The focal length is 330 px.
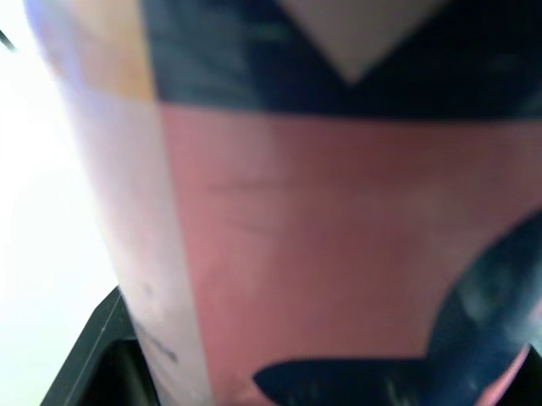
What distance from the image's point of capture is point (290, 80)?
0.144ft

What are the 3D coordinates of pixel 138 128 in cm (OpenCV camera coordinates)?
(-1.9, -1.0, 4.7)

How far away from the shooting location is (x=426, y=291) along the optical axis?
0.05m

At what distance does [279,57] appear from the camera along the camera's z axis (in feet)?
0.14

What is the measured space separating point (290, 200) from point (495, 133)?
31mm

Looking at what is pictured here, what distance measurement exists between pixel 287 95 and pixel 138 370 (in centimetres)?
6.0

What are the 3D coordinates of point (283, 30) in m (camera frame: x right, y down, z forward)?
(0.001, -0.022, 0.043)

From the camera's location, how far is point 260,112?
4.6cm

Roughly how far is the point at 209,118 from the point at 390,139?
0.083 ft

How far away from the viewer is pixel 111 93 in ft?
0.15

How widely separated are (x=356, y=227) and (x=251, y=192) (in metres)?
0.02

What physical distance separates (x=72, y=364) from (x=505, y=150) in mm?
79

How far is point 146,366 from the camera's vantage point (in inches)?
2.61

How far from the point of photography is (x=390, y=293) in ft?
0.17

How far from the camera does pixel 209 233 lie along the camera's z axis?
0.174 feet

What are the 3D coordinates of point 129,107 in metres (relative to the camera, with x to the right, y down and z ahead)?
(-0.020, -0.013, 0.046)

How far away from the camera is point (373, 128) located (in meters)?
0.04
